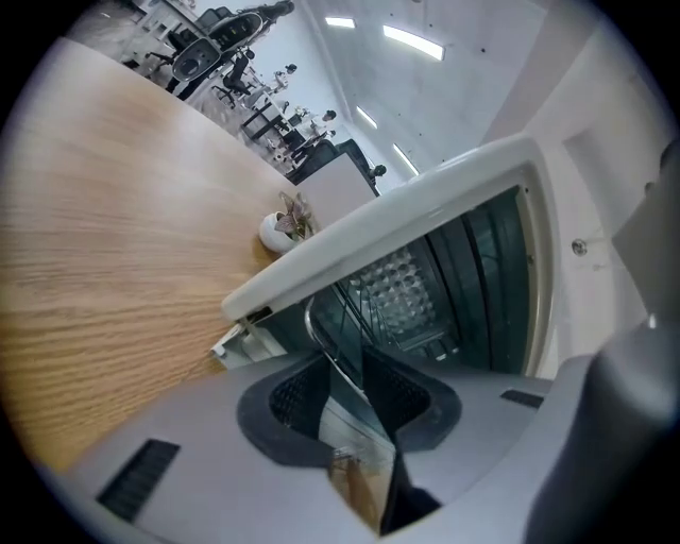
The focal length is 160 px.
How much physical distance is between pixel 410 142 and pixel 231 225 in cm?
491.2

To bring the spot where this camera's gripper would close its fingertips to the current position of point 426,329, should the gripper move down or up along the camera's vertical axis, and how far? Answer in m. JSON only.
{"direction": "down", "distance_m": 0.101}

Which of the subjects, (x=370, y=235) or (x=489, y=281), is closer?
(x=370, y=235)

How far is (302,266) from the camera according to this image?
8.2 centimetres

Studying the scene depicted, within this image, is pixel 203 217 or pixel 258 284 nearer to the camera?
pixel 258 284

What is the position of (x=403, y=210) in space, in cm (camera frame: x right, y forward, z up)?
(2.7, 6.8, 2.7)

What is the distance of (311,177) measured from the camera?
56.5cm

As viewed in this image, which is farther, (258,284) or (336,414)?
(336,414)

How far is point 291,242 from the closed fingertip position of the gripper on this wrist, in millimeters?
167

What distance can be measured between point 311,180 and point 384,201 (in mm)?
603

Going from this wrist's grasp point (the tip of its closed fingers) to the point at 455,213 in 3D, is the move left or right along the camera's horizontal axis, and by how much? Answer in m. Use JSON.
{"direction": "right", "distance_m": 0.050}

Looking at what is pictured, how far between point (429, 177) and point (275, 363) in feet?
0.39

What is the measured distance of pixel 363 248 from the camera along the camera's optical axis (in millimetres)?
77

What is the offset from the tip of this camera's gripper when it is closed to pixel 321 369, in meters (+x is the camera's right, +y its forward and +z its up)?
(-0.021, -0.023, -0.007)

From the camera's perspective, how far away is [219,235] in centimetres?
15.2

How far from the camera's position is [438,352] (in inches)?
12.10

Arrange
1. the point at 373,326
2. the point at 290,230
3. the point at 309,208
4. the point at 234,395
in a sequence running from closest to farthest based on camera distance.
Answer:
the point at 234,395 < the point at 290,230 < the point at 373,326 < the point at 309,208

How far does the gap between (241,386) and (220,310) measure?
0.316 feet

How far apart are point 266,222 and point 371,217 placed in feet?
0.61

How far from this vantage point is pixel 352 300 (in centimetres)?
35.8

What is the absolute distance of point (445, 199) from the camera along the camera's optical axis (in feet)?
0.21

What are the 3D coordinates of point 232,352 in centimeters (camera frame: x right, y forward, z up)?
(-7.3, 8.6, -5.5)

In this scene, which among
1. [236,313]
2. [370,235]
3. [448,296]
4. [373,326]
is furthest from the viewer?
[373,326]

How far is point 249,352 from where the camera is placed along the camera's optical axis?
9.8 cm

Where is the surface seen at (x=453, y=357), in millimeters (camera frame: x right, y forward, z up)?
(232, 273, -187)

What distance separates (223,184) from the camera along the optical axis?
0.19m
